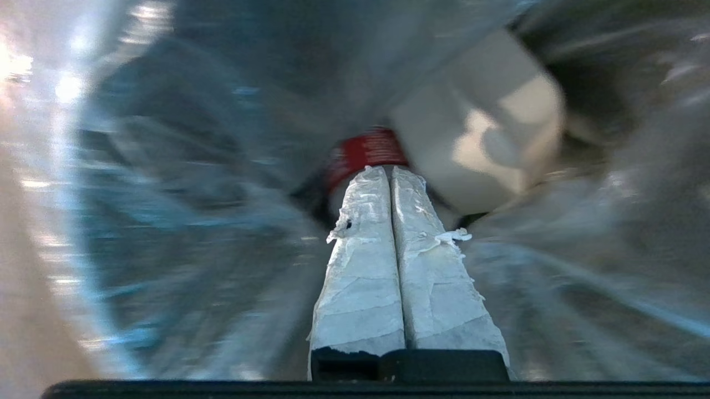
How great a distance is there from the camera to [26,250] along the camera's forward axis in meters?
0.510

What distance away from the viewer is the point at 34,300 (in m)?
0.541

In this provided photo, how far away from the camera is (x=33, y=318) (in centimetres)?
55.3

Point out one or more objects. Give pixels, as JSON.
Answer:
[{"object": "red-labelled scrap", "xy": [363, 153]}, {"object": "pale crumpled scrap", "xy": [487, 132]}, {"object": "bag", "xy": [183, 211]}]

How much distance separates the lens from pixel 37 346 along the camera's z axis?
573 millimetres

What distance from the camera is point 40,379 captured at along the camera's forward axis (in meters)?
0.589
